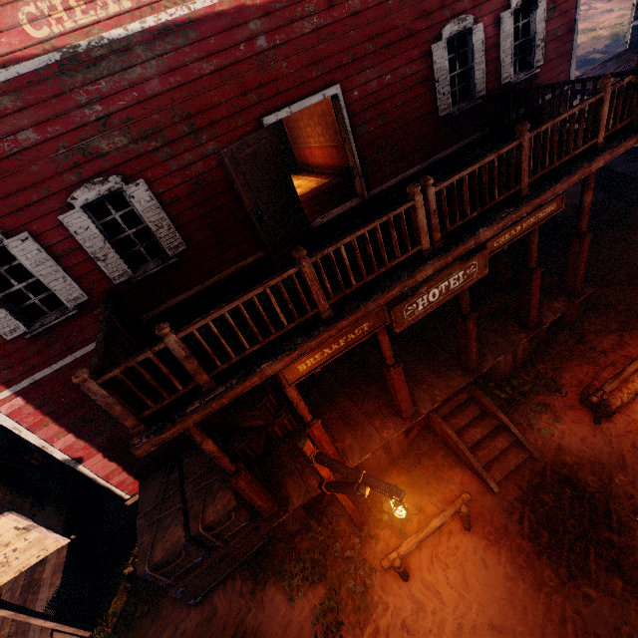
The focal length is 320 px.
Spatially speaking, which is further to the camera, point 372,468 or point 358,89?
point 372,468

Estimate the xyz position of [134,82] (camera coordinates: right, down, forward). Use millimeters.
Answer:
(-2912, -3728, 5023)

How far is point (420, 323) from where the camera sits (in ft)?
31.2

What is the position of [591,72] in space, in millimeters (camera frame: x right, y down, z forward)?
(11124, -10067, 13016)

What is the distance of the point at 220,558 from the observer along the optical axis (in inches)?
262

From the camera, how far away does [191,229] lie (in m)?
6.27

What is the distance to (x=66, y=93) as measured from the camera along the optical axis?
476 cm

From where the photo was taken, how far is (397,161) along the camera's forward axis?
25.0ft

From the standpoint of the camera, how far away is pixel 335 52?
6.07 m

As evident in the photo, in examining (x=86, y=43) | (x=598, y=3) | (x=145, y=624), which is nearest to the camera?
(x=86, y=43)

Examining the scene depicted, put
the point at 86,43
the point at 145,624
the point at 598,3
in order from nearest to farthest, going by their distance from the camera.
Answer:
the point at 86,43, the point at 145,624, the point at 598,3

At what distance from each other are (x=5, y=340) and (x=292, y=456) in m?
6.04

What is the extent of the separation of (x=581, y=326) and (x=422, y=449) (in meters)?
5.68

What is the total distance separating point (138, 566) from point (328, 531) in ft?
12.2

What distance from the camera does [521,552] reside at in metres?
5.67

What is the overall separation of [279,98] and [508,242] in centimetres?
497

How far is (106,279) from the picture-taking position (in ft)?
19.7

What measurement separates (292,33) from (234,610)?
11080 millimetres

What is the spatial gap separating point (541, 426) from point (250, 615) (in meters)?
7.27

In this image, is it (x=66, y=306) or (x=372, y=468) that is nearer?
(x=66, y=306)

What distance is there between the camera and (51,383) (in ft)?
20.7

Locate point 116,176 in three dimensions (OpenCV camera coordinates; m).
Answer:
(-3.41, -2.39, 5.37)

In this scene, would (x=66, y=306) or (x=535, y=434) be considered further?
(x=535, y=434)
